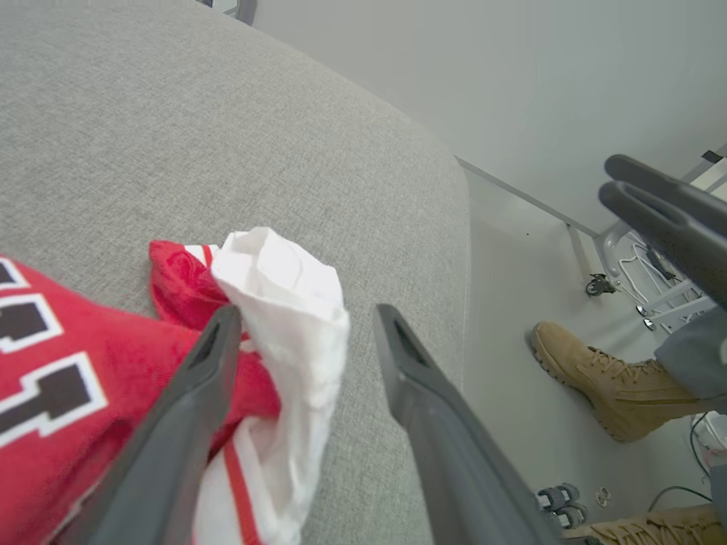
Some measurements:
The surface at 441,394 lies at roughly 3.1 in from the camera.
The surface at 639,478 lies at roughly 29.2 in from the camera.
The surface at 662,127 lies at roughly 36.8 in from the camera.
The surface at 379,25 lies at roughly 33.0 in from the camera.
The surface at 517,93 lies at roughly 35.8 in from the camera.
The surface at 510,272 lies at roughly 38.4 in from the camera.
